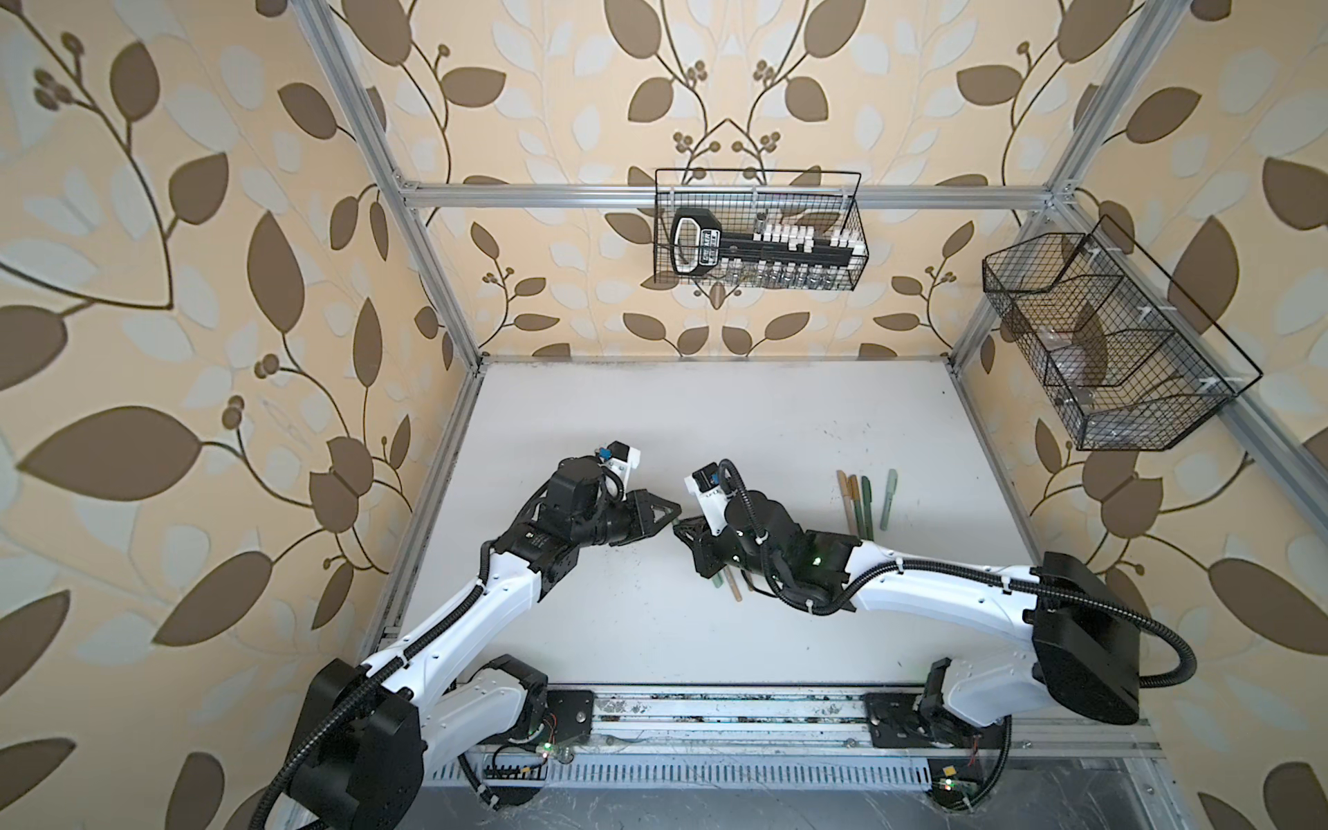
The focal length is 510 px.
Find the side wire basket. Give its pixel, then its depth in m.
(1128, 363), 0.743 m
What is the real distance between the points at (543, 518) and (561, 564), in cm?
6.9
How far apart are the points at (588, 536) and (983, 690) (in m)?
0.493
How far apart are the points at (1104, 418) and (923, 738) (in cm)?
50.2
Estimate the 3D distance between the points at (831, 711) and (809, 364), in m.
0.738
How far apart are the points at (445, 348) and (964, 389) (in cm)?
123.7
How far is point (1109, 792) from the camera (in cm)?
69.1
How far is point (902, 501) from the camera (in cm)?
99.1
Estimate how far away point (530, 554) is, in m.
0.586
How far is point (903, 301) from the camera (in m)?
1.141
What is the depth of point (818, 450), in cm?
107.2
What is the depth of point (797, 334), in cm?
122.4
